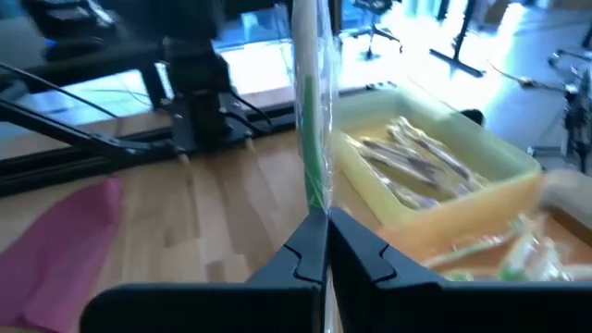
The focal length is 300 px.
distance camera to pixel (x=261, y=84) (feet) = 8.8
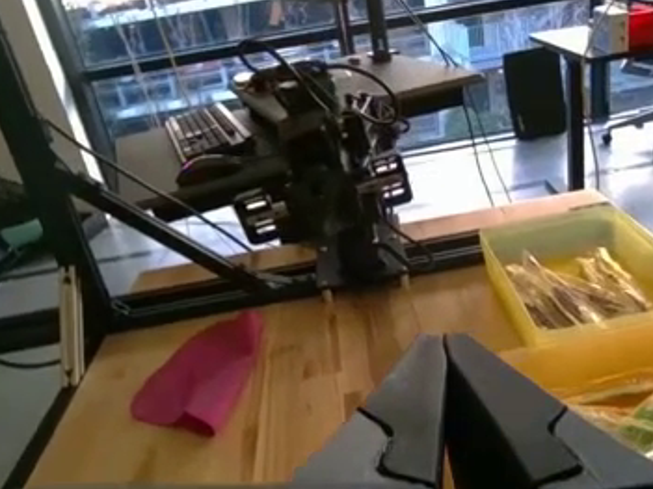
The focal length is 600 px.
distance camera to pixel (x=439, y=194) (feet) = 10.8
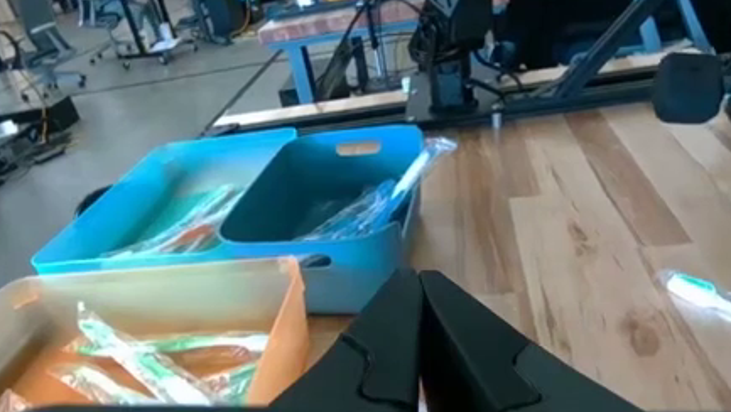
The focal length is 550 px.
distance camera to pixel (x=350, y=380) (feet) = 0.2
